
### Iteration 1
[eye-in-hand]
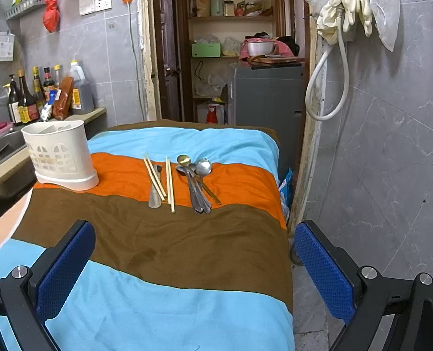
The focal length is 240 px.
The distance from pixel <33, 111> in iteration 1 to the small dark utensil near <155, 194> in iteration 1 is 89.1 cm.
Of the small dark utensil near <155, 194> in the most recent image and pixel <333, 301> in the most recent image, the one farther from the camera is the small dark utensil near <155, 194> in the most recent image.

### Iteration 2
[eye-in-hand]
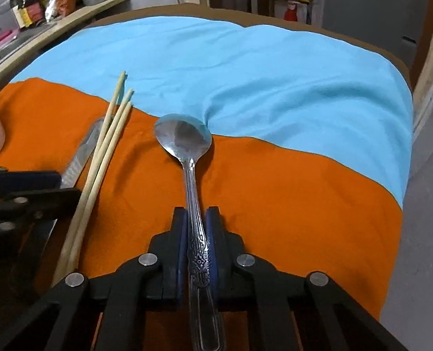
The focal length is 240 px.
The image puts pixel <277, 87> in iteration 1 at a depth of 124.2 cm.

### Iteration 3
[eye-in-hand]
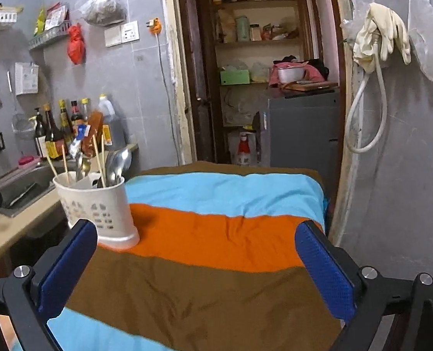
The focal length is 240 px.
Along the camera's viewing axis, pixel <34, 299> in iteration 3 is 5.3 cm out.
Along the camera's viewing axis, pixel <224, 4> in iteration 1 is 174.5 cm out.
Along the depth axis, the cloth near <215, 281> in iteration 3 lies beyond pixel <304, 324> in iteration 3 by 8.5 cm.
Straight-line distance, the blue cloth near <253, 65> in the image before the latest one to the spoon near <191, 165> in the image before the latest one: 11.2 cm.
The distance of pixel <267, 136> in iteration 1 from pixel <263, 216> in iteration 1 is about 29.4 cm.
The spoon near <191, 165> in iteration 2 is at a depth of 14.5 cm.
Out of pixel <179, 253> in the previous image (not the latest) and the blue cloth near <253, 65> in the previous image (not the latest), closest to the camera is pixel <179, 253> in the previous image (not the latest).
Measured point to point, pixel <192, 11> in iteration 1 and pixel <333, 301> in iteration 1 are 228.9 cm apart.
